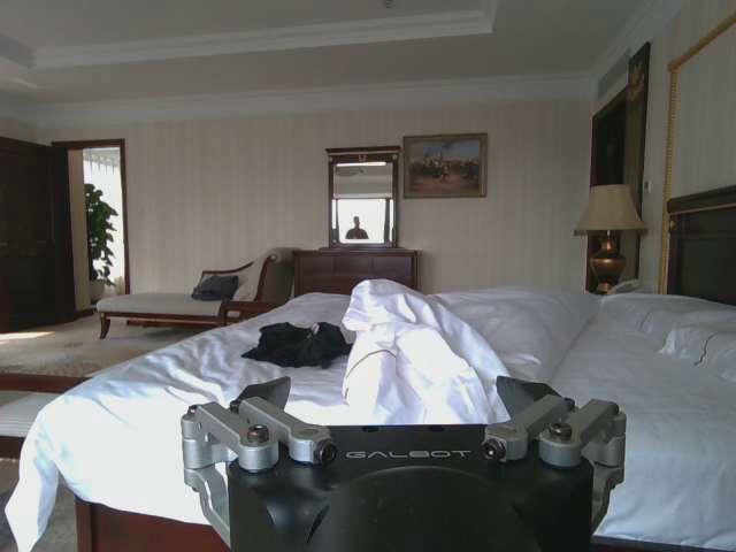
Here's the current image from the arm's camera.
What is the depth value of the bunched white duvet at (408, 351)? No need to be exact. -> ~0.9 meters
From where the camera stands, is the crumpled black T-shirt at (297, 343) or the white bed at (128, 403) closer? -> the white bed
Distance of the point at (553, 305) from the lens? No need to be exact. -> ~1.4 meters
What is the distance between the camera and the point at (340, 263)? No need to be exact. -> ~4.2 meters
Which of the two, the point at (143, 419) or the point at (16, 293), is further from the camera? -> the point at (16, 293)
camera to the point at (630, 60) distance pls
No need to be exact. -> ~3.2 meters
